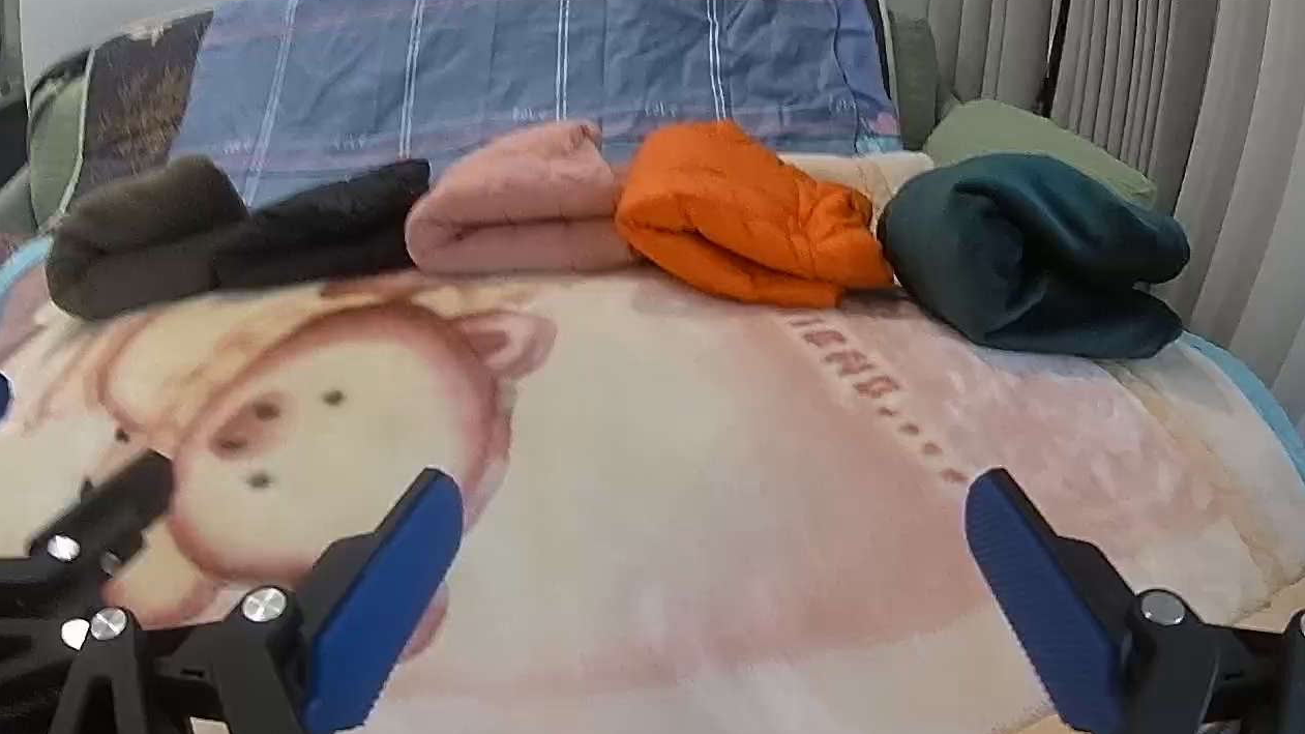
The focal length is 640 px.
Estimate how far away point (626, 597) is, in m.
0.283
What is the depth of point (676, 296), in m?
0.541
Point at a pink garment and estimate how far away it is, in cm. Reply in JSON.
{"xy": [529, 204], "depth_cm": 54.9}
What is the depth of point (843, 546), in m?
0.307
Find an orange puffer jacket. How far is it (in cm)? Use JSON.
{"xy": [712, 208], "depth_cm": 53.2}
